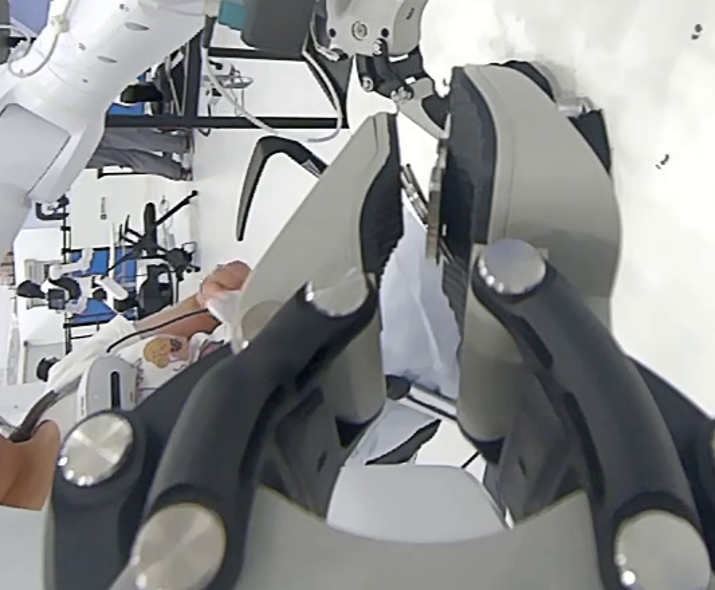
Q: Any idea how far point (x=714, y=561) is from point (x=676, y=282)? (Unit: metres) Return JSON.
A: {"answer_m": 0.357}
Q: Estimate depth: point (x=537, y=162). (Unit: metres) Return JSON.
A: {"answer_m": 0.095}
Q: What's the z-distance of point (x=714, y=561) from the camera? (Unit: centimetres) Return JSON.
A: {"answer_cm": 6.8}
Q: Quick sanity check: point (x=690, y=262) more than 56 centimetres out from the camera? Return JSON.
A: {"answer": false}
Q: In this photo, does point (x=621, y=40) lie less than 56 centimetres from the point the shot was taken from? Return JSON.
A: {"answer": true}
